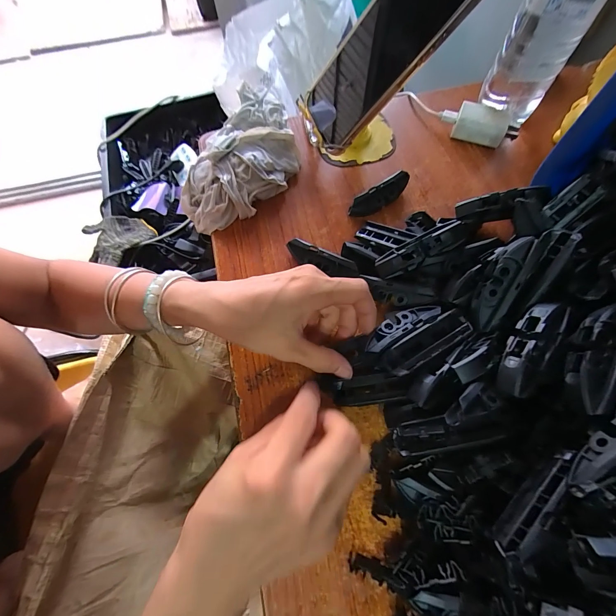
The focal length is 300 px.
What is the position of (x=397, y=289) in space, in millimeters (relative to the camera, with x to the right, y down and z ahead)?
(74, -16, 253)

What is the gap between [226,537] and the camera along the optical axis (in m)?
0.149

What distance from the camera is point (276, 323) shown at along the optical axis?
20.5cm

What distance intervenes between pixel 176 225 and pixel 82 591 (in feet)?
2.083

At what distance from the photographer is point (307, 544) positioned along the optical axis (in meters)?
0.157

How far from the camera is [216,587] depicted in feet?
0.501

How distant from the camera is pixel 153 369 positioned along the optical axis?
0.427 meters

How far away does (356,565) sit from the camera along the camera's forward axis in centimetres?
19.8

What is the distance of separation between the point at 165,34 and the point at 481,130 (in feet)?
6.526

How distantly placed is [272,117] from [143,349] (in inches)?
13.18

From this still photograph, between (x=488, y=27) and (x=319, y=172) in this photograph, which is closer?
(x=319, y=172)

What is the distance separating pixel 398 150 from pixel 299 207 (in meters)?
0.139

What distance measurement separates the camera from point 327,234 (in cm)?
31.1

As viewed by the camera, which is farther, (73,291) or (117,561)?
(117,561)

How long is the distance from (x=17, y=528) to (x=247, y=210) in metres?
0.468

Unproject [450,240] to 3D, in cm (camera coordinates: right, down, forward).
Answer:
(11.0, -5.2, 23.6)

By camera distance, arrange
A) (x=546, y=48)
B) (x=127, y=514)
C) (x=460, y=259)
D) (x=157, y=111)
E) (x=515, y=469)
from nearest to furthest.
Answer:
(x=515, y=469) < (x=460, y=259) < (x=546, y=48) < (x=127, y=514) < (x=157, y=111)

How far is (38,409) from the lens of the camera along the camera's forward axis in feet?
0.869

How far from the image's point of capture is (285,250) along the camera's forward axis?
305 millimetres

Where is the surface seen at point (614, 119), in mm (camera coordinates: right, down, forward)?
(227, -140, 225)

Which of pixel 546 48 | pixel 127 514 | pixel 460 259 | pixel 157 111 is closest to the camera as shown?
pixel 460 259

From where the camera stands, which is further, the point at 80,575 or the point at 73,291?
the point at 80,575

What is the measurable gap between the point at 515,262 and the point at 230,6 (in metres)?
0.930
